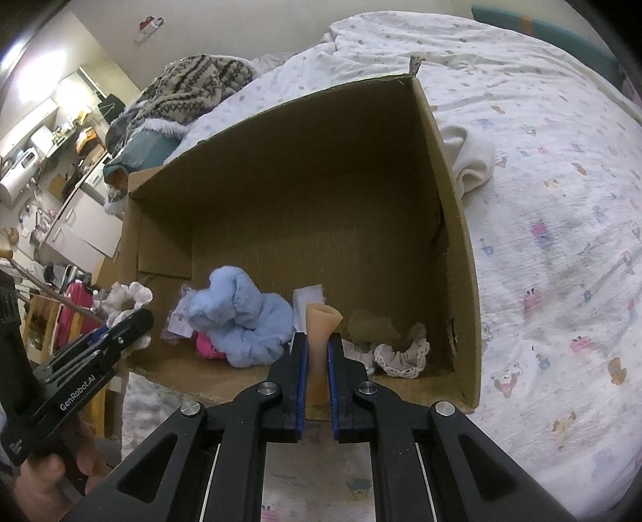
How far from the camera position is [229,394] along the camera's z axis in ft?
0.47

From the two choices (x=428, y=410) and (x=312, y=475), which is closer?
(x=428, y=410)

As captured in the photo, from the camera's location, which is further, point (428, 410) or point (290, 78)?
point (290, 78)

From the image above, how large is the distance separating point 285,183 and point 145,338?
19.3cm

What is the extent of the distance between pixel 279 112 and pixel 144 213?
0.624 ft

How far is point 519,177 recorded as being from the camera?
0.19m

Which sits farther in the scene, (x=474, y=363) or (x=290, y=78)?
(x=290, y=78)

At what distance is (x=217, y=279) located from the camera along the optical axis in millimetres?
171

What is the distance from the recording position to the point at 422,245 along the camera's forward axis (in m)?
0.19

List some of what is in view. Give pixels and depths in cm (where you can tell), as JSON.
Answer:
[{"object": "open cardboard box", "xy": [304, 200], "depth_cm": 23.2}, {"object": "light blue fluffy cloth", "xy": [240, 313], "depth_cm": 18.8}, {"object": "patterned bedsheet", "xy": [562, 240]}, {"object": "white cloth", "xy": [472, 157], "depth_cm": 17.6}, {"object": "lace-edged cloth", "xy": [401, 355]}]

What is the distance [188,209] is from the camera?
25.6 cm

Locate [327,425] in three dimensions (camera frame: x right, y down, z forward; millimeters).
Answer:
(7, 119, 175)

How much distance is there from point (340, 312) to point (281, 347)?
60mm

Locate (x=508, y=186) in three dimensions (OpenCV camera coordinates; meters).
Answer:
(0.205, -0.100, 0.196)

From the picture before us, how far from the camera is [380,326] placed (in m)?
0.17

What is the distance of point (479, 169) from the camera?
0.18m

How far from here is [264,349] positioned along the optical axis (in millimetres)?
200

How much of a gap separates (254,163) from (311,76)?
703mm
